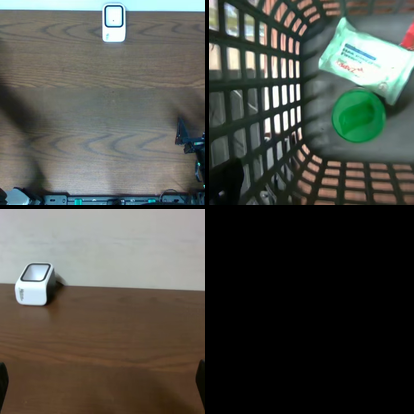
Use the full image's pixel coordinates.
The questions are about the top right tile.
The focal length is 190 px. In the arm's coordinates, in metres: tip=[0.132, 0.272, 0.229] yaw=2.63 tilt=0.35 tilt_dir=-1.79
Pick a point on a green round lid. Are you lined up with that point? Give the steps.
Green round lid: pixel (359, 115)
Spot straight below the gripper: (340, 117)
Error right in the picture ≈ 0.022 m
Error up in the picture ≈ 0.003 m
Picture right, in the arm's axes = (cos(yaw), sin(yaw)) = (cos(2.63), sin(2.63)) = (-0.872, 0.490)
Picture up, in the arm's axes = (-sin(yaw), cos(yaw)) = (-0.490, -0.872)
Move = error right · picture right + error up · picture up = 0.022 · (-0.872, 0.490) + 0.003 · (-0.490, -0.872) = (-0.021, 0.008) m
Goal = tip + move = (0.132, 0.272) + (-0.021, 0.008) = (0.111, 0.280) m
Length of the move = √((-0.021)² + 0.008²) = 0.022 m
Lined up (within 0.02 m)? 0.022 ≥ 0.02, so no
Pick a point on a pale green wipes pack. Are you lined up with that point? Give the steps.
Pale green wipes pack: pixel (368, 57)
Spot straight below the gripper: (340, 117)
Error right in the picture ≈ 0.036 m
Error up in the picture ≈ 0.079 m
Picture right, in the arm's axes = (cos(yaw), sin(yaw)) = (cos(2.63), sin(2.63)) = (-0.872, 0.490)
Picture up, in the arm's axes = (-sin(yaw), cos(yaw)) = (-0.490, -0.872)
Move = error right · picture right + error up · picture up = 0.036 · (-0.872, 0.490) + 0.079 · (-0.490, -0.872) = (-0.070, -0.051) m
Goal = tip + move = (0.132, 0.272) + (-0.070, -0.051) = (0.062, 0.221) m
Length of the move = √((-0.070)² + (-0.051)²) = 0.087 m
Lined up (within 0.02 m)? 0.087 ≥ 0.02, so no
